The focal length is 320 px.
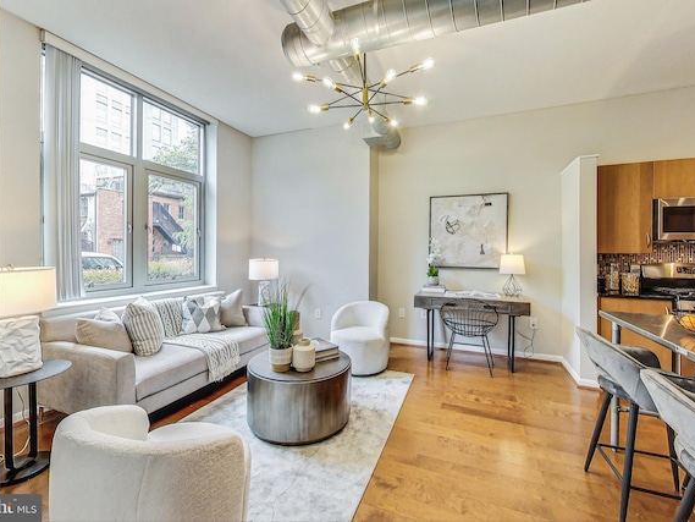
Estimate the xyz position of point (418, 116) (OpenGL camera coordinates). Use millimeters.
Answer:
(920, 1869, -4194)

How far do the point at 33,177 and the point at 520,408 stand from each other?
4.47 m

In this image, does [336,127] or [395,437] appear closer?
[395,437]

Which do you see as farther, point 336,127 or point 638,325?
point 336,127

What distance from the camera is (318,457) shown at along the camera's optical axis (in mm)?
2096

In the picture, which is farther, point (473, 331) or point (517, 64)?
point (473, 331)

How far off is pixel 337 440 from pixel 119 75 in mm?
3859

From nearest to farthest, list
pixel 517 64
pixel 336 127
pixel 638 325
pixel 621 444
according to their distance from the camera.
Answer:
pixel 638 325 < pixel 621 444 < pixel 517 64 < pixel 336 127

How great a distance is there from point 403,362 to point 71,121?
13.5 feet

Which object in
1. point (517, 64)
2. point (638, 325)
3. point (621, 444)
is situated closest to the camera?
point (638, 325)

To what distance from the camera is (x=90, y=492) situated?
3.36ft

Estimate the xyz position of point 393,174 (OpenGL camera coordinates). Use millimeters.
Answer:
(674, 1256, -4686)

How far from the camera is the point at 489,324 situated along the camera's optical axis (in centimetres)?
373

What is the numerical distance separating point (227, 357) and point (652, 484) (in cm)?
316

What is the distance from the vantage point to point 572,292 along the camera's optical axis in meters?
3.53

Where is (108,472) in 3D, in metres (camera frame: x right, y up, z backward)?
(-0.75, -0.66, -1.01)

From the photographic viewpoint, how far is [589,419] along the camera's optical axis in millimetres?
2601

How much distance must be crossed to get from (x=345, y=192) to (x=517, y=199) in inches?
87.8

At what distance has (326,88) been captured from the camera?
3.46 m

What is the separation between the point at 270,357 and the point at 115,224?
237 centimetres

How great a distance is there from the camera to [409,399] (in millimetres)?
2946

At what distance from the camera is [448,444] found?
227 cm

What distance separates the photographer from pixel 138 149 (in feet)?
11.6
